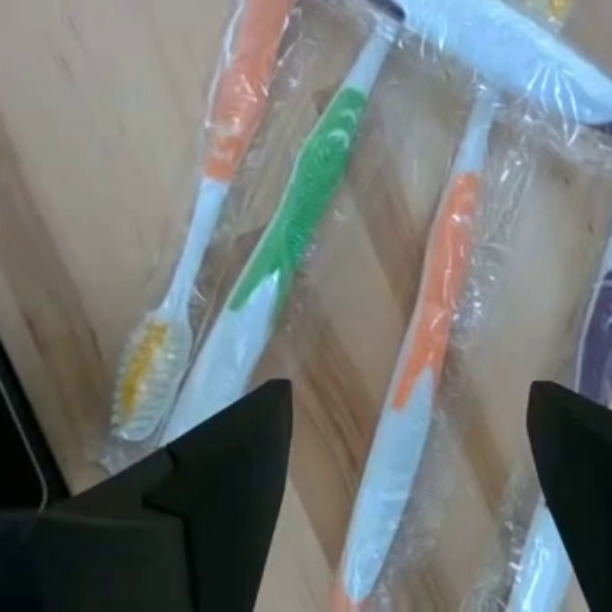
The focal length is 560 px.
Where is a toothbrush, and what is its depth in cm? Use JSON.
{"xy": [410, 400], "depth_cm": 13.9}
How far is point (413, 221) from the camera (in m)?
0.141
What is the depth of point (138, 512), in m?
0.058
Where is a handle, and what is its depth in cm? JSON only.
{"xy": [240, 99], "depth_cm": 13.6}
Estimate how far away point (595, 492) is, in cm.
8.1
